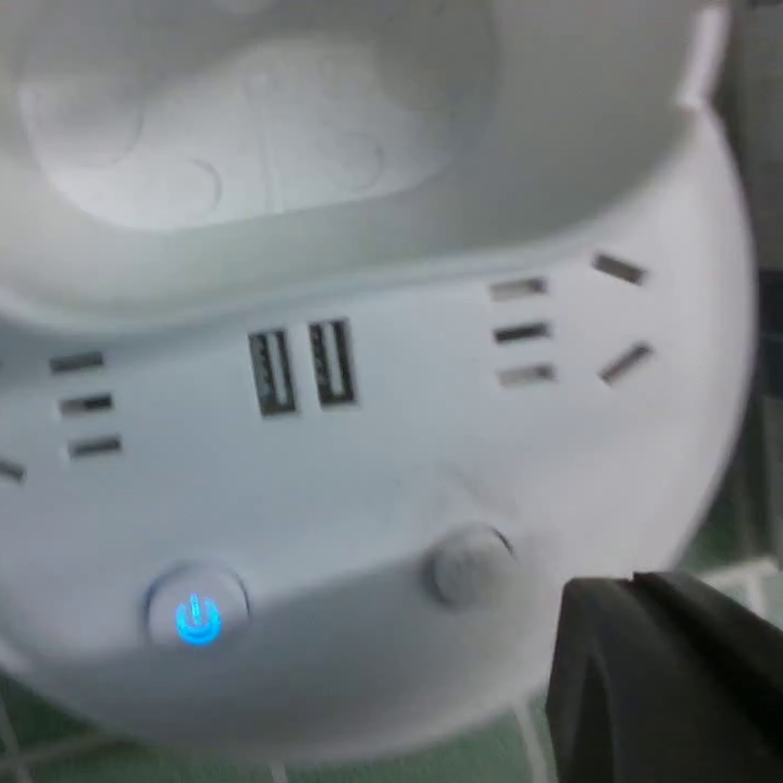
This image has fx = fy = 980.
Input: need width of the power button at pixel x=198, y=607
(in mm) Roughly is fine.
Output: 15 mm
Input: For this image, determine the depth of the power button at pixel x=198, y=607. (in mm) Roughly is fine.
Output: 147 mm
